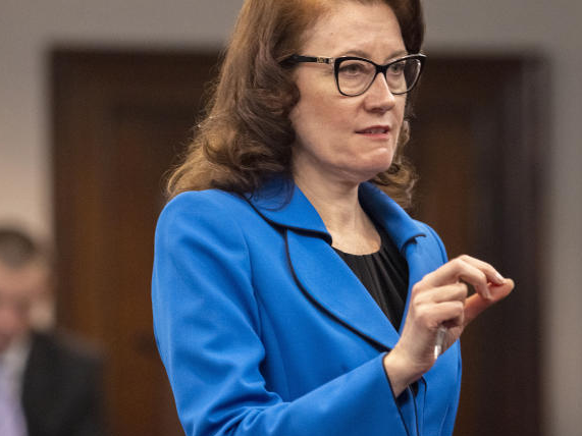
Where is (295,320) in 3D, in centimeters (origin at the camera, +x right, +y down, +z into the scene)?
(0, 11, 288)

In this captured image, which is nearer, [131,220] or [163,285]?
[163,285]

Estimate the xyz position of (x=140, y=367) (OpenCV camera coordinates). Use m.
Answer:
(-0.65, 0.64, 11.11)

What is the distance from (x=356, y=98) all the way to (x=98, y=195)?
807 cm

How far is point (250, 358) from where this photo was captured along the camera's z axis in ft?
9.04

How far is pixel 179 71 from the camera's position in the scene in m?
11.2

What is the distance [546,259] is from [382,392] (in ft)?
29.9

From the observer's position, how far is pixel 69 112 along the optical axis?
1097 centimetres

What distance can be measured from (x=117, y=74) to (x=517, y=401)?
2.35 m

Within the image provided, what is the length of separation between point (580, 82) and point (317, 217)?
875 cm

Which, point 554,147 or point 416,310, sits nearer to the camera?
point 416,310

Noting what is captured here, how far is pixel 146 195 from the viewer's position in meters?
11.1

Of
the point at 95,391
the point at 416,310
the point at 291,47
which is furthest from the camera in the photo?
the point at 95,391

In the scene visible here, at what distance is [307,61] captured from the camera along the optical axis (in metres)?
3.05

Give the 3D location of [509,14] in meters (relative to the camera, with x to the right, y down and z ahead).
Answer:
(0.98, -0.92, 11.62)

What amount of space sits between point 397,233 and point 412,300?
0.64 metres

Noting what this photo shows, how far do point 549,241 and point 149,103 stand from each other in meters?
1.97

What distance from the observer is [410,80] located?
313 centimetres

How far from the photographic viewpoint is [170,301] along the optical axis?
2.86 meters

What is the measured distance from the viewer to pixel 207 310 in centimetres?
279

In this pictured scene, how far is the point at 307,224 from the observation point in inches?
120

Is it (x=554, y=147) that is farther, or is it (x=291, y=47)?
(x=554, y=147)

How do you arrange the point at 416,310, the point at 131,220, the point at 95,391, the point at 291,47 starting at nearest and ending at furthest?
the point at 416,310
the point at 291,47
the point at 95,391
the point at 131,220
